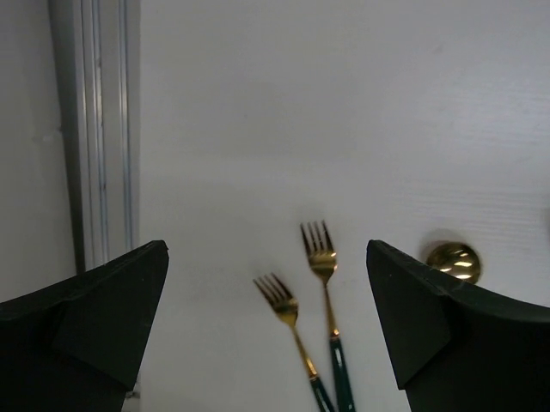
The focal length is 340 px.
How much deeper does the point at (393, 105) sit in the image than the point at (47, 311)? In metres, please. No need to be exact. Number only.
0.18
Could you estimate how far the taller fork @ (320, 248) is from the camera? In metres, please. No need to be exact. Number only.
0.29
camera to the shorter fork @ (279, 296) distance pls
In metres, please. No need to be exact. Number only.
0.30
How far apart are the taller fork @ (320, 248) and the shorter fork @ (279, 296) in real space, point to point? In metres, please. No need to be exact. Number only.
0.06
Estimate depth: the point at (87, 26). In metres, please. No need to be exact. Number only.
0.33
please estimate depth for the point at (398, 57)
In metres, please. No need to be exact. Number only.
0.25
